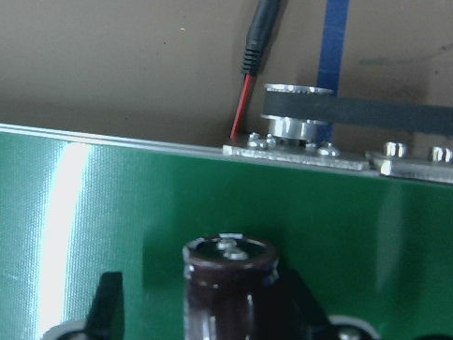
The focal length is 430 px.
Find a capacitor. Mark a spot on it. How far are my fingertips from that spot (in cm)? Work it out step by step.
Where the fingertips would meet: at (197, 294), depth ≈ 16.0 cm
Capacitor: at (236, 304), depth ≈ 13.1 cm
Ahead = object depth - fingertip depth = 13.1 - 16.0 = -2.9 cm
Right of the fingertips ≈ 1.0 cm
Down from the fingertips ≈ -0.8 cm
Straight-line distance = √(ahead² + right² + down²) = √((-2.9)² + 1.0² + (-0.8)²) = 3.2 cm
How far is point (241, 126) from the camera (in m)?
0.22
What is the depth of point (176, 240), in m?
0.17
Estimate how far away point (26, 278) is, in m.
0.18
